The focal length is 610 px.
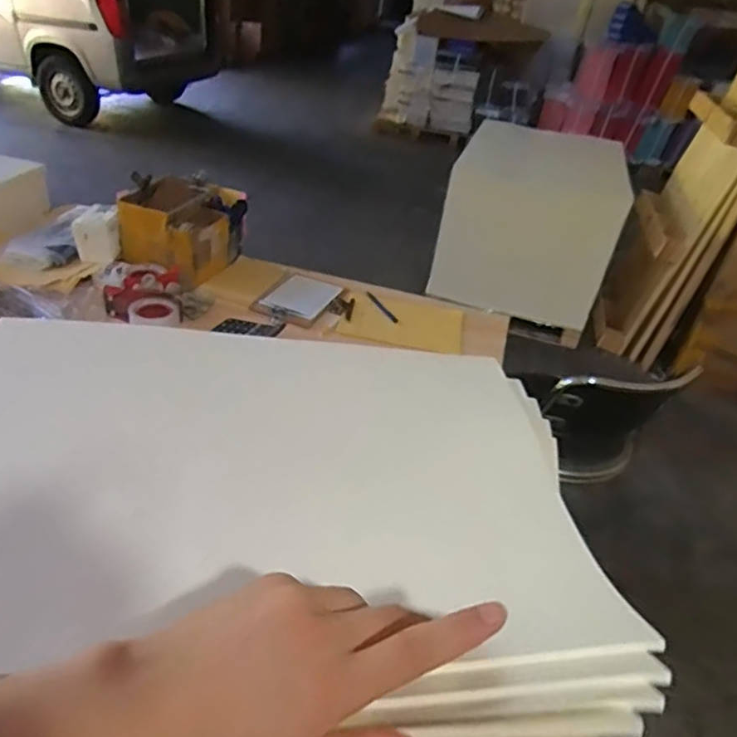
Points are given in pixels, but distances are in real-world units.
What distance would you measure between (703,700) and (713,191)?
72.45 inches

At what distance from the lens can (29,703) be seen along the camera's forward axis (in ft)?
0.860

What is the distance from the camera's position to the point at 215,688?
0.271m

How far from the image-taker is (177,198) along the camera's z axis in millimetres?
1434

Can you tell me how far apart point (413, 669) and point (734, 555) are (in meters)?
2.152

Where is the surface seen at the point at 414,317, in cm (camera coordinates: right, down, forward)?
(10.0, -11.2, 134.2)

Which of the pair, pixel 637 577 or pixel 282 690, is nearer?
pixel 282 690

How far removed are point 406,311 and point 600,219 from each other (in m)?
1.644

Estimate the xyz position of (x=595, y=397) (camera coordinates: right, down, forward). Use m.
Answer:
(0.494, 0.065, 1.352)

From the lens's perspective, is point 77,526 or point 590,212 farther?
point 590,212

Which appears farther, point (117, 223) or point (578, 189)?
point (578, 189)

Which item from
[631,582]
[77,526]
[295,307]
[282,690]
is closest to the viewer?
[282,690]

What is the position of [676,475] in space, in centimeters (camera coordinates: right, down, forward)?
(111.7, 38.8, 225.8)

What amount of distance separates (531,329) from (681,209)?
0.772m

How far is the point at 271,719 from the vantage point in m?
0.269

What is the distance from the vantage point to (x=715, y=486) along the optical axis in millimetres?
2226

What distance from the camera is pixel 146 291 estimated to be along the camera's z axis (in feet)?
3.822

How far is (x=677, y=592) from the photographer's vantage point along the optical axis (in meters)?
1.795

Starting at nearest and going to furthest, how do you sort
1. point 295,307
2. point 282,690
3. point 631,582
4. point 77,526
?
point 282,690 < point 77,526 < point 295,307 < point 631,582

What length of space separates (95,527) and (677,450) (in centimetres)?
235.8

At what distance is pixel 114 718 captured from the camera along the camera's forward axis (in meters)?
0.262

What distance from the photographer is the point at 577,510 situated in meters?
2.039

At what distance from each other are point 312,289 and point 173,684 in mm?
1142
